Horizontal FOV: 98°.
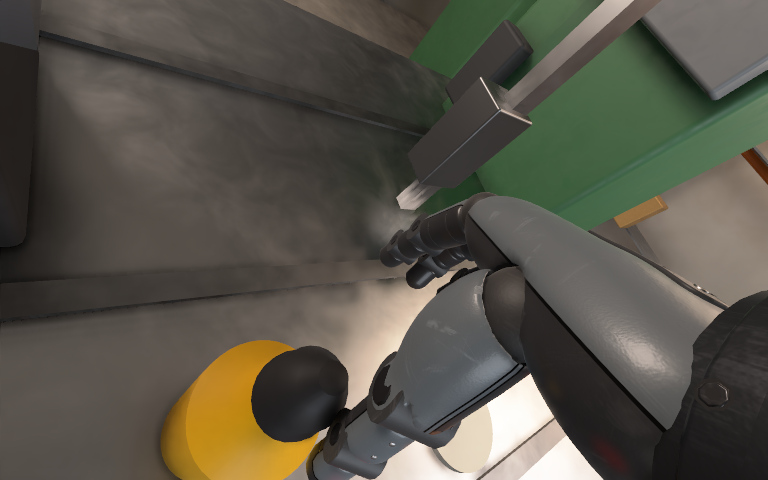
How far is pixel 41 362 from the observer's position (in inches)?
8.60

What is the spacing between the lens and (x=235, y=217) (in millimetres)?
347

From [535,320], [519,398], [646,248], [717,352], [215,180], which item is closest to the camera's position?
[717,352]

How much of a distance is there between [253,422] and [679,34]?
627 mm

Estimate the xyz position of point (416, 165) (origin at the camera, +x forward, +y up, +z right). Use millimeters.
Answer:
(429, 95, 41)

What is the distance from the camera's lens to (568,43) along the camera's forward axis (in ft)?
1.038

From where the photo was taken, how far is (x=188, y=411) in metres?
0.157

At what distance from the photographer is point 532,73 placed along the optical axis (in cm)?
34.3

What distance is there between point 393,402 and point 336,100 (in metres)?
0.539

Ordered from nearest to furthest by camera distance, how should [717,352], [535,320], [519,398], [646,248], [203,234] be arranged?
1. [717,352]
2. [535,320]
3. [203,234]
4. [519,398]
5. [646,248]

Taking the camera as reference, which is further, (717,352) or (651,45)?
(651,45)

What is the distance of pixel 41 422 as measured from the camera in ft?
0.677

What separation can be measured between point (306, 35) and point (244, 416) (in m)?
0.634

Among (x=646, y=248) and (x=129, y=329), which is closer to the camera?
(x=129, y=329)

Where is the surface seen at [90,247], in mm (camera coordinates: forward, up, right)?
(264, -6, -230)

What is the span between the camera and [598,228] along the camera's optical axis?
287.8 centimetres

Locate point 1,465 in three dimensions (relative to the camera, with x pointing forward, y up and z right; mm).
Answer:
(190, -128, -217)

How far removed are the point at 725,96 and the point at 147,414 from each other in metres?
0.709

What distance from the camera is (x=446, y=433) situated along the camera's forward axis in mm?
101

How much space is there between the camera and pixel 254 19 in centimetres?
53.1

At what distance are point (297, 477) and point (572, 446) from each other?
16.10 inches

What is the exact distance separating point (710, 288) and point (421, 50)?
2.789m

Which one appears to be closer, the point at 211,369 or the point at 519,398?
the point at 211,369
